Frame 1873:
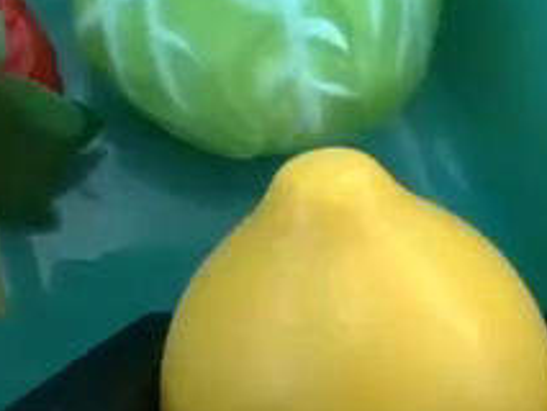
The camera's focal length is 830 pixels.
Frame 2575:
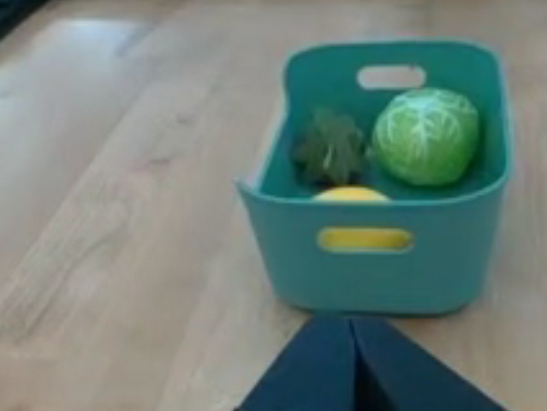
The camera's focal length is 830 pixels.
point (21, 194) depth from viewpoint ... 44.9 cm
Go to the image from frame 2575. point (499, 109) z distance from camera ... 37.7 cm
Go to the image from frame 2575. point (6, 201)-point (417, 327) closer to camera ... point (417, 327)
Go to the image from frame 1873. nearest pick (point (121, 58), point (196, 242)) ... point (121, 58)
